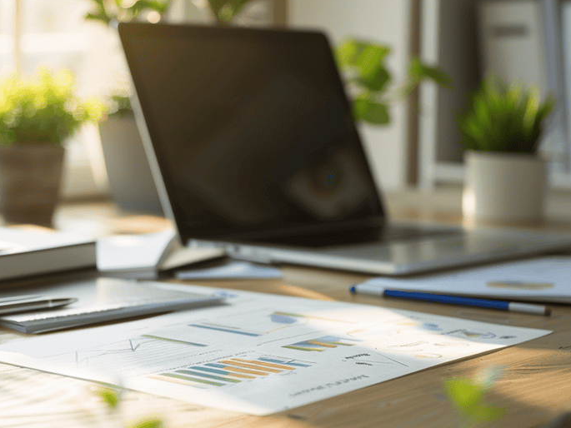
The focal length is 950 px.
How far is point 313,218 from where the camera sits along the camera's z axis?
4.12 feet

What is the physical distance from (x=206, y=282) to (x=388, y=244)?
28cm

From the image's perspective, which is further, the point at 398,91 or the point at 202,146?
the point at 398,91

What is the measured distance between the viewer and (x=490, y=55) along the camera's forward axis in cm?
199

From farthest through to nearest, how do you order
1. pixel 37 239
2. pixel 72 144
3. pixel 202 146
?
pixel 72 144 > pixel 202 146 > pixel 37 239

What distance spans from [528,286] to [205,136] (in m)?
0.45

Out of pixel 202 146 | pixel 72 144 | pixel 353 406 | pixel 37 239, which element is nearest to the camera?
pixel 353 406

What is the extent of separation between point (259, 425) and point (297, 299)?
1.18 ft

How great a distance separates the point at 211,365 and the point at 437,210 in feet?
3.70

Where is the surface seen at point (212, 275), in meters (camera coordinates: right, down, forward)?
(-0.07, 0.06, 0.97)

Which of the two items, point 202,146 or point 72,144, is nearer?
point 202,146

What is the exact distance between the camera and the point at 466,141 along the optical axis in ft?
5.22

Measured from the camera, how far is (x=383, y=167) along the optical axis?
80.9 inches

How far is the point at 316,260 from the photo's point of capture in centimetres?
103

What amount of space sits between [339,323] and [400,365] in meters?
0.13

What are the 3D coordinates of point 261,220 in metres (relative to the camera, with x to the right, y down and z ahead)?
(-0.03, 0.01, 1.18)

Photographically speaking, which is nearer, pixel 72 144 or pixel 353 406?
pixel 353 406

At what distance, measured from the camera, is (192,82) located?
120 centimetres

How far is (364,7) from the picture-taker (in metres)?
2.03

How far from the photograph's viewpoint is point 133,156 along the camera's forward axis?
1.50 meters

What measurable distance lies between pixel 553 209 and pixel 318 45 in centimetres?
60

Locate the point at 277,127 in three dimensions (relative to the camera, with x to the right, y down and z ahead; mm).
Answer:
(-11, -115, 1266)

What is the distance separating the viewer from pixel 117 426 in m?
0.49
